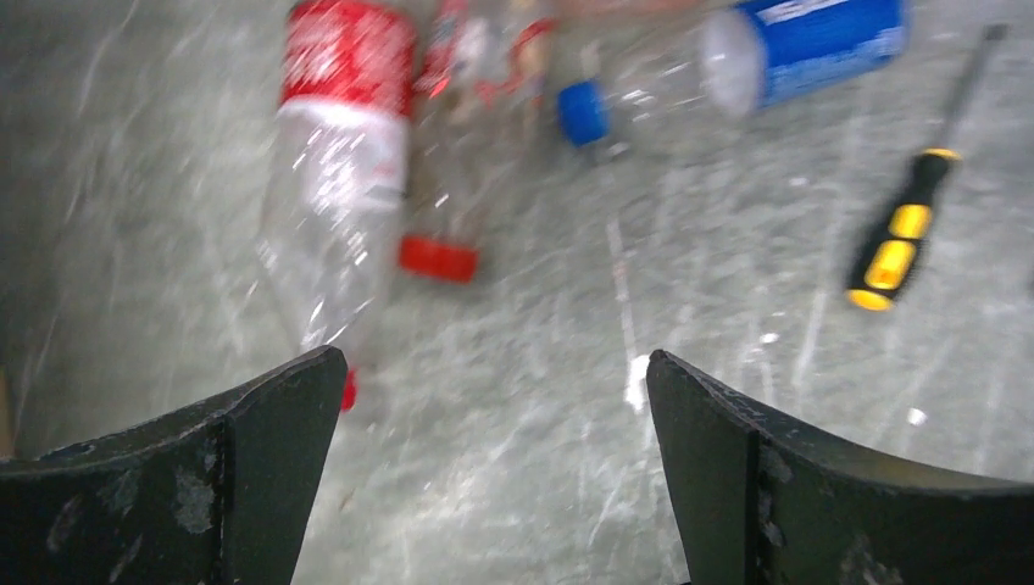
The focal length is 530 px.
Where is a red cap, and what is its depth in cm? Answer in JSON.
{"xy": [432, 258], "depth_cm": 25.5}
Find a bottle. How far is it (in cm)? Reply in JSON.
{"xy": [332, 206], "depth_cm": 23.4}
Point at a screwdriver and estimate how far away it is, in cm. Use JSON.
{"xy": [895, 238], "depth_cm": 28.9}
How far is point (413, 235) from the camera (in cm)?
25.7
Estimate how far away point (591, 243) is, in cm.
30.0
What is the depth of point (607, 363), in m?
0.300
